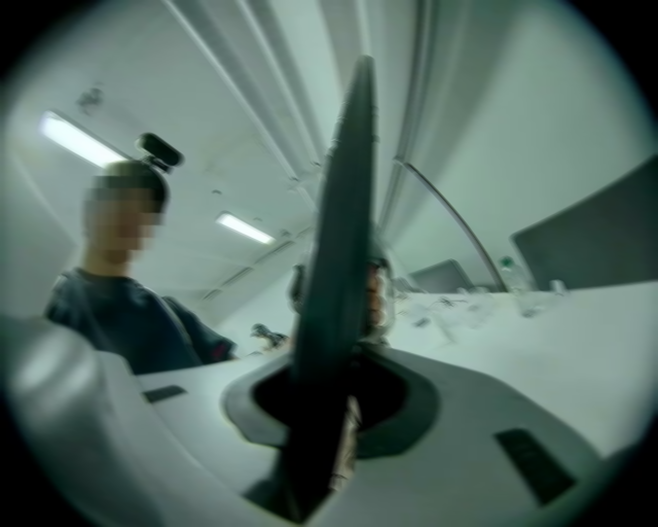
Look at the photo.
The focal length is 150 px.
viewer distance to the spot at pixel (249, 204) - 2.2 m
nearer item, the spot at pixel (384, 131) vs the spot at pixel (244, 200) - the spot at pixel (384, 131)
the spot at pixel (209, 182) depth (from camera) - 1.6 m
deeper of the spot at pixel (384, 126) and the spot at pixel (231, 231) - the spot at pixel (231, 231)
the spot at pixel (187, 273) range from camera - 2.7 m
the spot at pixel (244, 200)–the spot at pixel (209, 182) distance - 0.6 m
